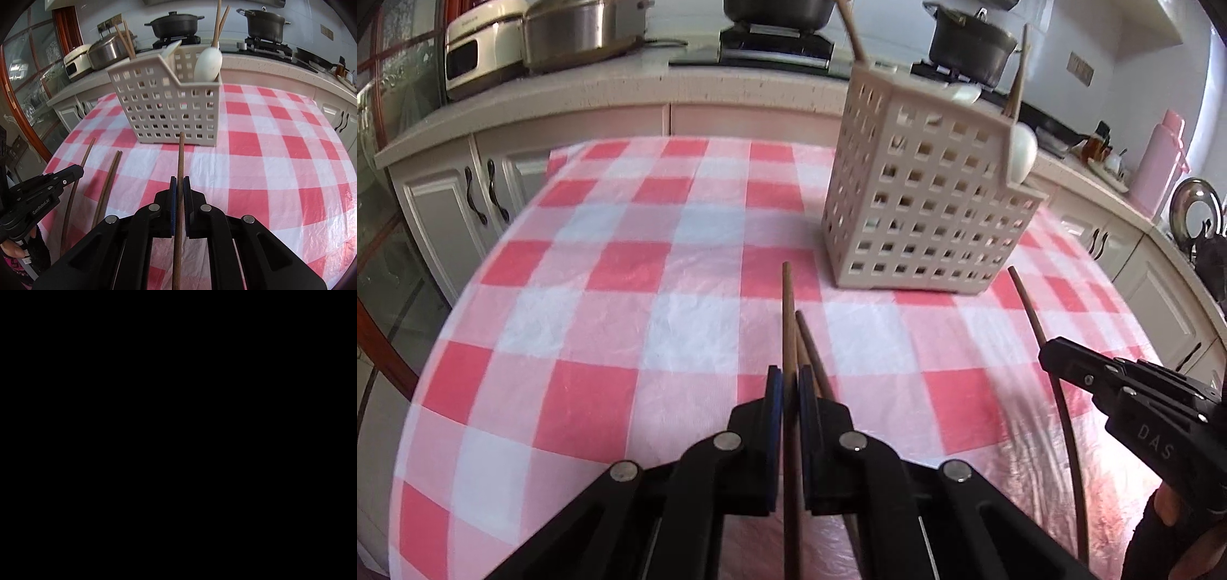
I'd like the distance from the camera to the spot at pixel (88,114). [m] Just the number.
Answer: 0.415
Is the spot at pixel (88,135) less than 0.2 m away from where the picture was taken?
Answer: no
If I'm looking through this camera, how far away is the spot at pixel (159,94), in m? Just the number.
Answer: 0.171
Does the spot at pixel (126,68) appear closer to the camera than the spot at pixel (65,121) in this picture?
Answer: yes
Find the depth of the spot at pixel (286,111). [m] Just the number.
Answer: 0.264
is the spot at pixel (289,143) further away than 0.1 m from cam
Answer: yes
